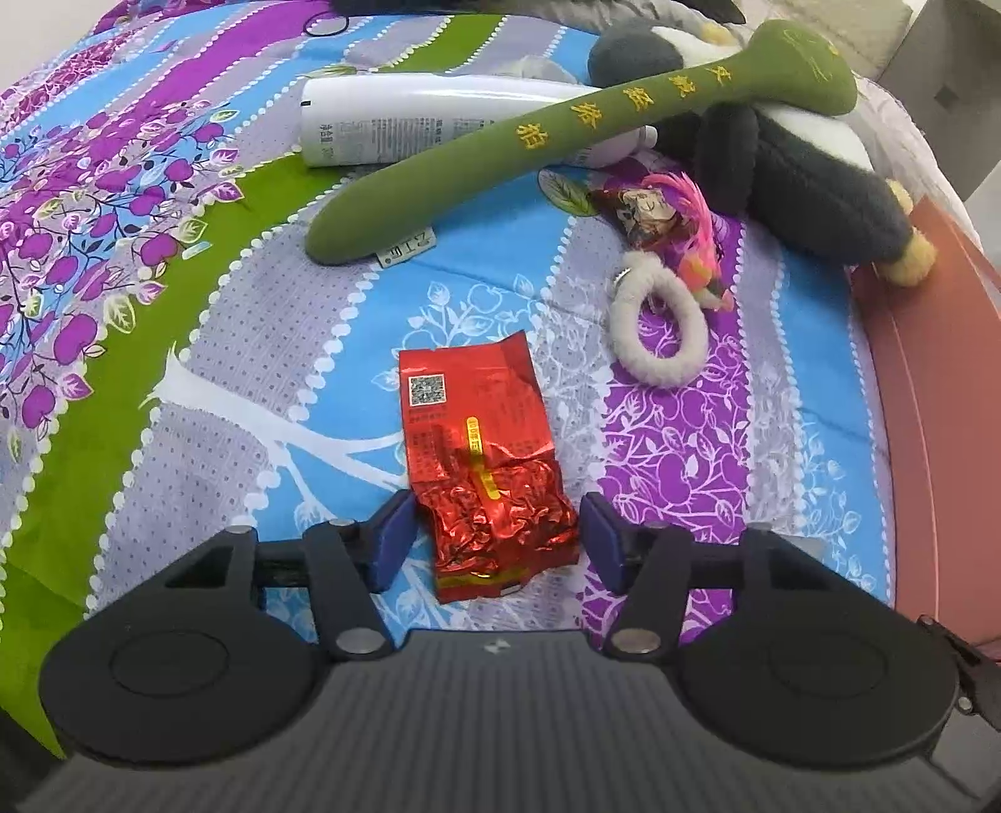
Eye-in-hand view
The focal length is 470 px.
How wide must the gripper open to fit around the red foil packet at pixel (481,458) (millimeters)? around 51 mm
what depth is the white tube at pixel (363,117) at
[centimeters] around 22.4 cm
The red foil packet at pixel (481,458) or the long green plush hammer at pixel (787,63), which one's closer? the red foil packet
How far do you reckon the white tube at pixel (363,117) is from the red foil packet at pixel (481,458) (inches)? around 8.0 in
